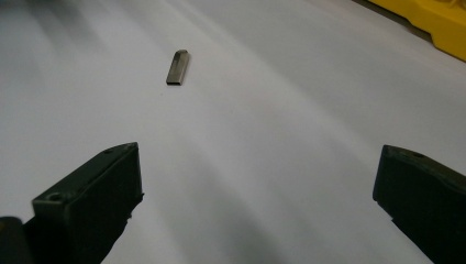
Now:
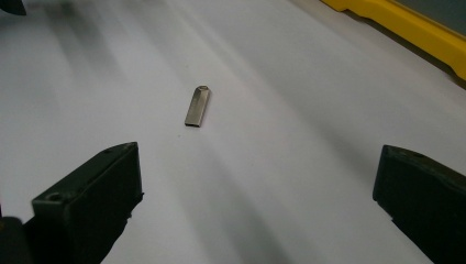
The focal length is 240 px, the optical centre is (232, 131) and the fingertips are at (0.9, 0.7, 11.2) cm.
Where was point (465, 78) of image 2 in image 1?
[419, 26]
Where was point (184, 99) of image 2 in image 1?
[165, 62]
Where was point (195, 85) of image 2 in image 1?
[175, 49]
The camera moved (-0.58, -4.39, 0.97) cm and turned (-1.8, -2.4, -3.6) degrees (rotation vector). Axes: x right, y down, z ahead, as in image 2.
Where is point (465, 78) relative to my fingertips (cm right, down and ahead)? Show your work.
In image 1: (419, 26)
Lens distortion: small
With the camera's turn undone = (419, 26) rotated by (1.8, 2.4, 3.6) degrees = (445, 26)
Disparity in y = 26 − 78 = -52 px
Pixels from centre = 26 − 131 = -105 px
Depth = (focal length × move down − pixels from centre × move ahead) / disparity = (240 × (-4.39) − (-105) × 0.97) / (-52) = (-1053.6 − (-101.85)) / (-52) = -951.75 / (-52) = 18.3 cm
Right of the camera ≈ 17.9 cm
Down from the camera ≈ -4.1 cm
Offset = (right, down, depth) − fingertips = (17.9, -4.1, 18.3) − (0.9, 0.7, 11.2) = (17.0, -4.8, 7.1) cm
Between the fingers? no
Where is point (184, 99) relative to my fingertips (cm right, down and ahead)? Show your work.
In image 1: (165, 62)
Lens distortion: small
With the camera's turn undone = (165, 62) rotated by (1.8, 2.4, 3.6) degrees = (180, 51)
Disparity in y = 51 − 99 = -48 px
Pixels from centre = 51 − 131 = -80 px
Depth = (focal length × move down − pixels from centre × move ahead) / disparity = (240 × (-4.39) − (-80) × 0.97) / (-48) = (-1053.6 − (-77.6)) / (-48) = -976 / (-48) = 20.3 cm
Right of the camera = (x − centre x) × depth / focal length = (184 − 232) × 20.3 / 240 = -4.1 cm
Down from the camera = (y − centre y) × depth / focal length = (99 − 131) × 20.3 / 240 = -2.7 cm
Offset = (right, down, depth) − fingertips = (-4.1, -2.7, 20.3) − (0.9, 0.7, 11.2) = (-5.0, -3.4, 9.1) cm
Between the fingers? no
